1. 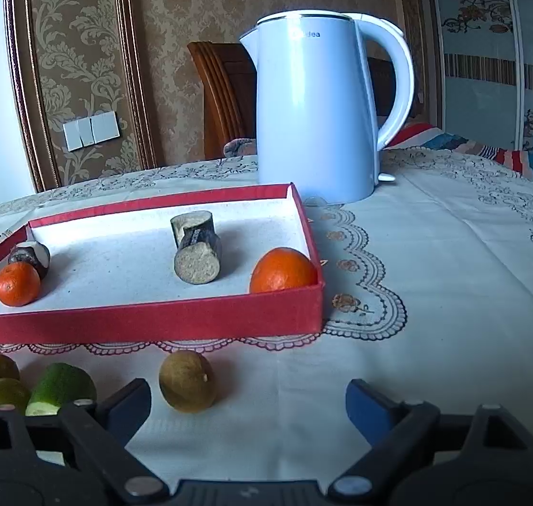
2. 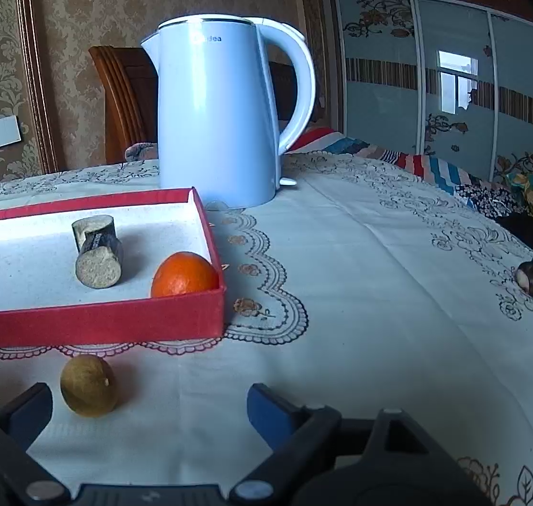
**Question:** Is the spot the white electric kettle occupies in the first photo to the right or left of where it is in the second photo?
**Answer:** Right.

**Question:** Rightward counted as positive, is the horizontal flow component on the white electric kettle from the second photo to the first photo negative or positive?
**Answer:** Positive.

